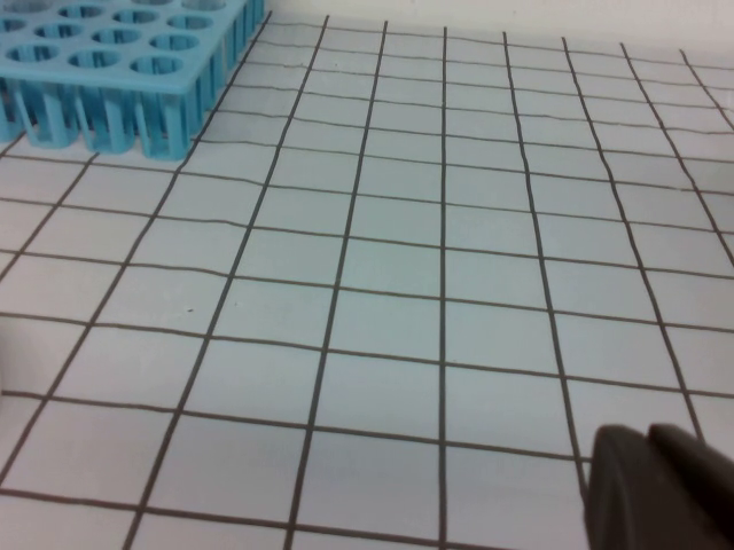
Tell me how far into the scene the surface at (26, 72) sits, measured from the camera.
roughly 334 millimetres
The surface at (445, 59) is further than the surface at (227, 165) by how much?
roughly 121 millimetres
Which one is closer to the lens, the surface at (108, 175) or the surface at (553, 340), in this image?
the surface at (553, 340)
Next, the distance between the surface at (553, 340) and the surface at (227, 165).
roughly 194 millimetres
What's the distance from my viewpoint to the surface at (383, 140)?
roughly 405 millimetres
From this vantage point, how far off is the surface at (419, 329)?
roughly 290 millimetres
Between the surface at (26, 72) and the surface at (419, 329), what's the distance?
roughly 224 millimetres
